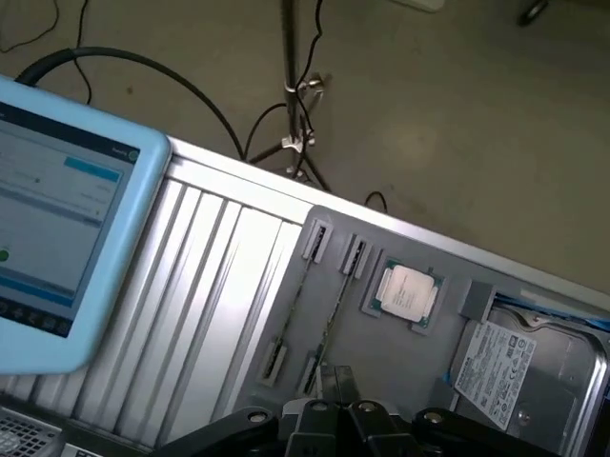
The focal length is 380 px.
Is the long thin ram stick seen at (294, 302) farther from the camera than pixel (371, 410)? Yes
What's the camera's distance to pixel (14, 250)? Answer in inches. 11.9 inches
Work out how far the long thin ram stick seen at (294, 302) is from pixel (503, 237). Answer in inches. 43.3 inches
